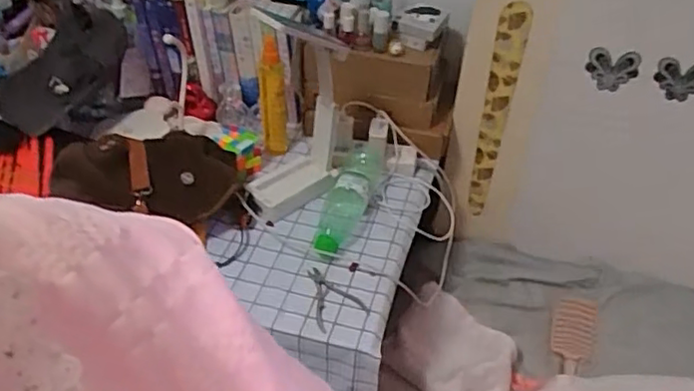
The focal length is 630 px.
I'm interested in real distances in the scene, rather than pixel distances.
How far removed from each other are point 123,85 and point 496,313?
782 millimetres

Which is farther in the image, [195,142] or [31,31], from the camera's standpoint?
[31,31]

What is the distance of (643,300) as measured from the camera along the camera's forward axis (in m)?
1.17

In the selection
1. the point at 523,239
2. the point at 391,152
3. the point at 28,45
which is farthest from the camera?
the point at 523,239

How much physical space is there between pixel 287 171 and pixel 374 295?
0.884 feet

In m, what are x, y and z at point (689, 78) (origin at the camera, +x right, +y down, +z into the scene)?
(0.539, -0.184, 0.998)

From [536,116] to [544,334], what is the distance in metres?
0.39

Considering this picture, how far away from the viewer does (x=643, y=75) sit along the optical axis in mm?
1016

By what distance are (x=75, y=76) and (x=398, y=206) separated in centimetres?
58.4

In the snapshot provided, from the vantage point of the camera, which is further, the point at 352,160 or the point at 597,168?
the point at 597,168

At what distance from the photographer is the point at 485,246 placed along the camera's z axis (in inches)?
48.38

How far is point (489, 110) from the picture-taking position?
1.09 metres

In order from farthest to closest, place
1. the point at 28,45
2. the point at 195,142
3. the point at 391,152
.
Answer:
the point at 28,45
the point at 391,152
the point at 195,142

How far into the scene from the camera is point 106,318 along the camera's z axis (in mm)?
207

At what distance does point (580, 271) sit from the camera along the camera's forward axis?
118.0cm

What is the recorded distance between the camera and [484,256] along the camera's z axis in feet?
3.98

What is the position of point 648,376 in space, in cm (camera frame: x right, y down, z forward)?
(49.9, 29.9, 105.1)

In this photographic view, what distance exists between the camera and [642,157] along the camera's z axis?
113.6 cm

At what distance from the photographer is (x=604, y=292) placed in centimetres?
115.5

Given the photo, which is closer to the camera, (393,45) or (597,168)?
(393,45)

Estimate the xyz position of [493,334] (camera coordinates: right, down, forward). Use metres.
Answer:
(0.251, 0.239, 1.091)

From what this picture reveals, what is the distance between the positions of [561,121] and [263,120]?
0.54m

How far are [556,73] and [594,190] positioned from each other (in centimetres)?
28.3
